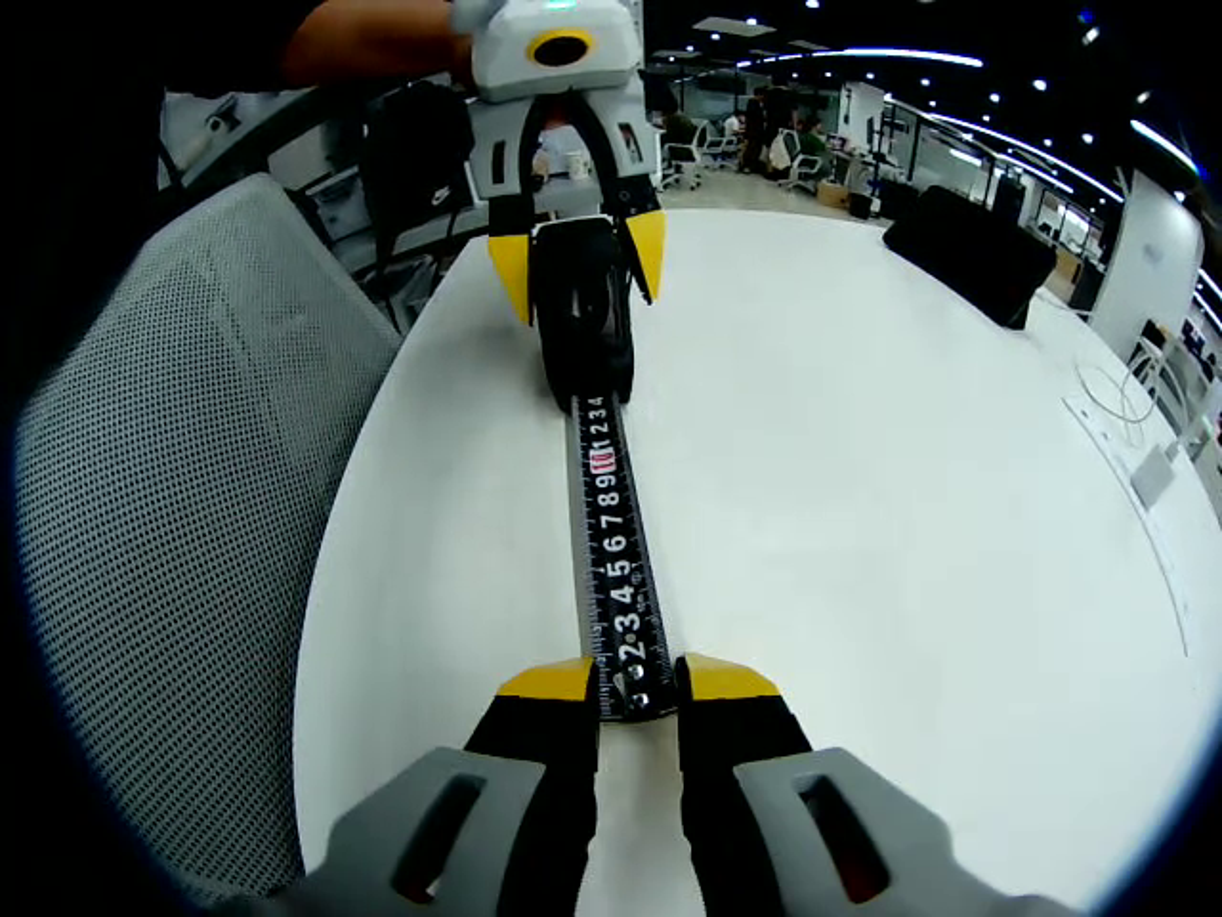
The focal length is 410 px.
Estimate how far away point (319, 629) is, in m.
0.131
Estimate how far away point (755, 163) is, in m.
3.682
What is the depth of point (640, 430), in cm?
19.6
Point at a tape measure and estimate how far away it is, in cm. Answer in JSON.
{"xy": [631, 650], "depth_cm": 12.0}
